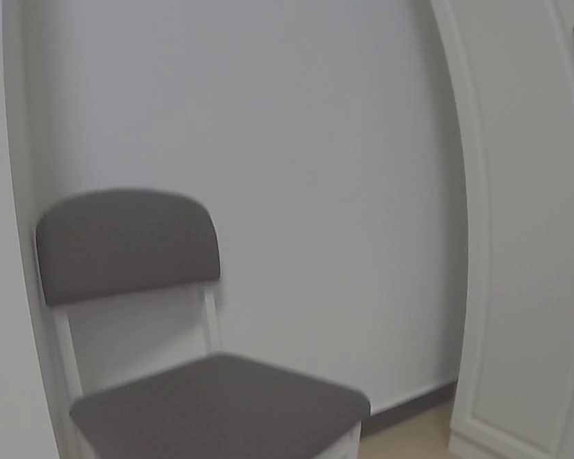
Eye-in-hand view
Question: What's the depth of point (x=322, y=232) in this frame?
a. 13.2 centimetres b. 100.2 centimetres c. 26.0 centimetres d. 51.0 centimetres
Answer: b

Question: What's the range from the camera to point (x=376, y=272)?
a. 53.1 centimetres b. 111.6 centimetres
Answer: b

Question: Find the depth of point (x=49, y=52).
a. 114.3 centimetres b. 36.3 centimetres c. 20.5 centimetres d. 64.4 centimetres
Answer: d

Question: How do point (x=201, y=140) and point (x=227, y=418) compare, which is closer to the camera?
a. point (x=201, y=140) b. point (x=227, y=418)
Answer: b

Question: I'd like the distance from the camera to point (x=43, y=34).
a. 14.7 centimetres b. 63.9 centimetres c. 7.1 centimetres d. 30.7 centimetres
Answer: b

Question: I'd like the distance from the camera to point (x=342, y=115).
a. 51.4 centimetres b. 105.9 centimetres
Answer: b

Question: Based on this photo, what's the distance between point (x=49, y=52) and point (x=201, y=140)?
a. 22.5 centimetres b. 39.9 centimetres
Answer: b

